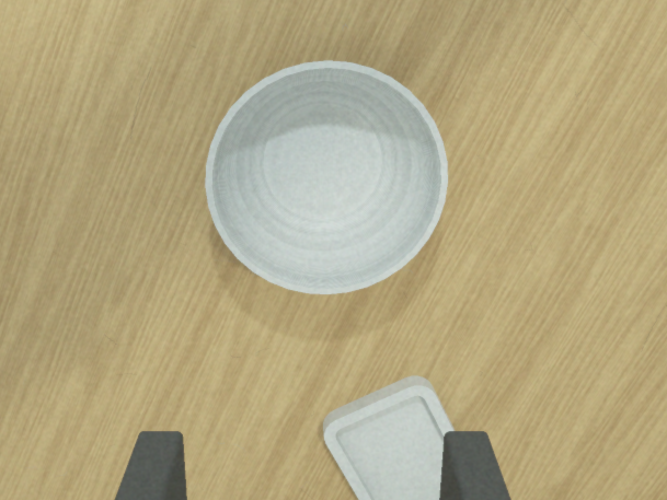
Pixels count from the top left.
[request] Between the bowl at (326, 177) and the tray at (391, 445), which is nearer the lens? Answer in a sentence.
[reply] Measured from the camera, the closer of the tray at (391, 445) and the bowl at (326, 177) is the bowl.
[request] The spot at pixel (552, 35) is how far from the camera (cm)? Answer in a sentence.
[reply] The camera sees the spot at pixel (552, 35) at a depth of 37.6 cm.
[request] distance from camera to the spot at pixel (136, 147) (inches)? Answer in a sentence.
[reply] In this image, the depth of the spot at pixel (136, 147) is roughly 15.0 in.
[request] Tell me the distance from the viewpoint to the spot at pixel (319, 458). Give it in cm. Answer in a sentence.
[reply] The range from the camera to the spot at pixel (319, 458) is 45.6 cm.
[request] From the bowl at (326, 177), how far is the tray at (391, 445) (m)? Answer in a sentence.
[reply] The bowl at (326, 177) and the tray at (391, 445) sit about 0.165 m from each other.
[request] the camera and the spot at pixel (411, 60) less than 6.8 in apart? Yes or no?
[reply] No
